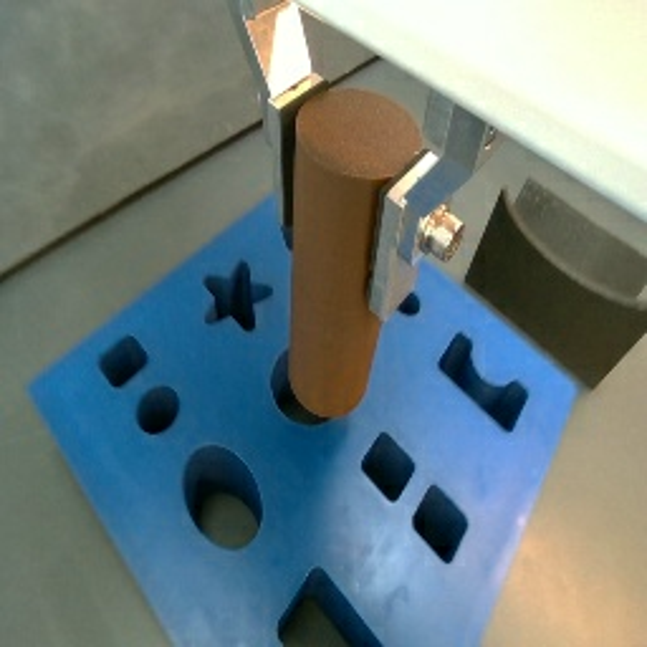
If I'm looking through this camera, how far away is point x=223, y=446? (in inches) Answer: Approximately 8 in.
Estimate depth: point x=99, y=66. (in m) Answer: It's roughly 0.34 m from the lens.
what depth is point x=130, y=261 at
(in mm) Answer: 329 mm.
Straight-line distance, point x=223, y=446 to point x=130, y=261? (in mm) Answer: roughly 185 mm
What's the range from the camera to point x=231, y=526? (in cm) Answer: Its depth is about 24 cm.
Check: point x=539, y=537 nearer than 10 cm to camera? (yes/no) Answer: No
